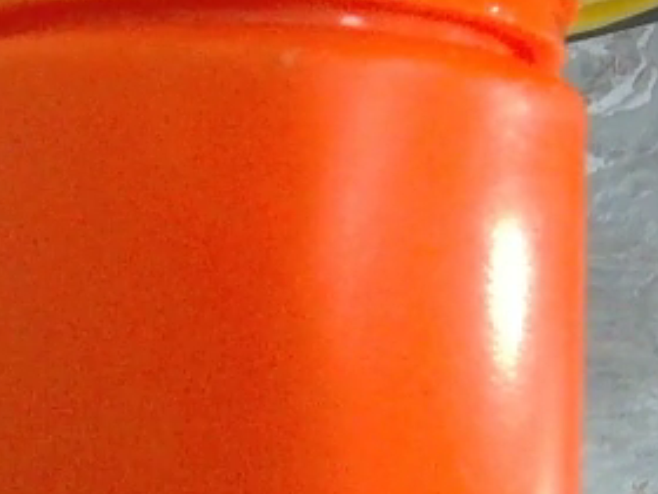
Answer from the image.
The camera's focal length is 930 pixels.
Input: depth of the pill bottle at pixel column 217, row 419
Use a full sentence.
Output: In this image, the depth of the pill bottle at pixel column 217, row 419 is roughly 5.2 centimetres.
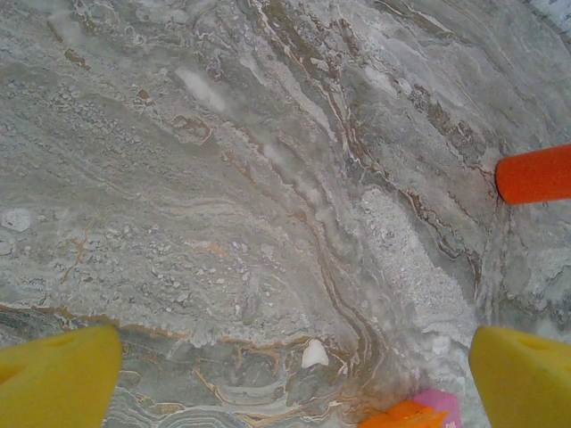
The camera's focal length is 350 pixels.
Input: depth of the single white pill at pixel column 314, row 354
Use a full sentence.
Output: In this image, the depth of the single white pill at pixel column 314, row 354 is roughly 22.8 centimetres.
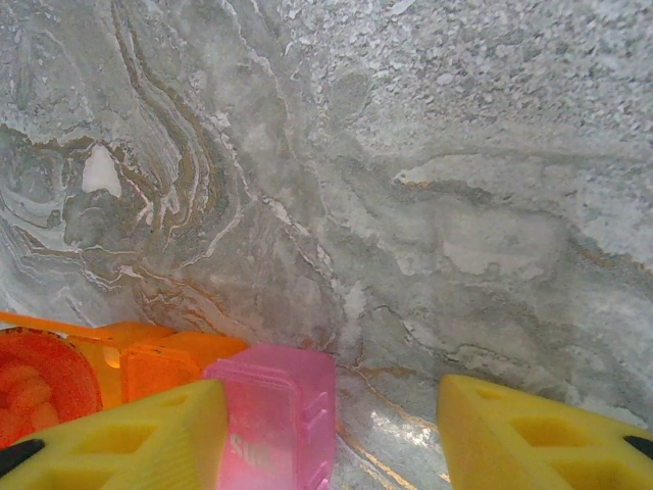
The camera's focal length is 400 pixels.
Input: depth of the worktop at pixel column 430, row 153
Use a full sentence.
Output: In this image, the depth of the worktop at pixel column 430, row 153 is roughly 9.2 centimetres.
